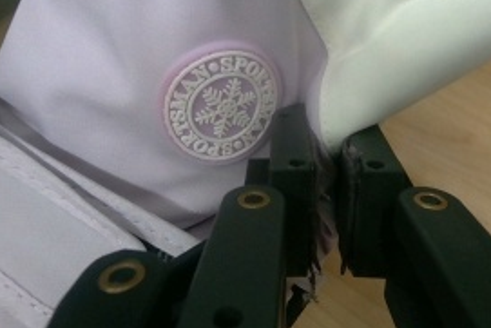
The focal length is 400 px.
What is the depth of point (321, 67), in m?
0.093
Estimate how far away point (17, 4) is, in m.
0.208
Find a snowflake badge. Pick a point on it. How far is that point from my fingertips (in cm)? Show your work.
Where the fingertips would meet: at (311, 144), depth ~ 11.2 cm
Snowflake badge: at (223, 106), depth ~ 8.7 cm
Forward = object depth - fingertip depth = 8.7 - 11.2 = -2.5 cm
Right of the fingertips ~ -2.1 cm
Down from the fingertips ~ -1.0 cm
Straight-line distance = sqrt(forward**2 + right**2 + down**2) = sqrt((-2.5)**2 + (-2.1)**2 + (-1.0)**2) = 3.4 cm
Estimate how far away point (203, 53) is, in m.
0.079
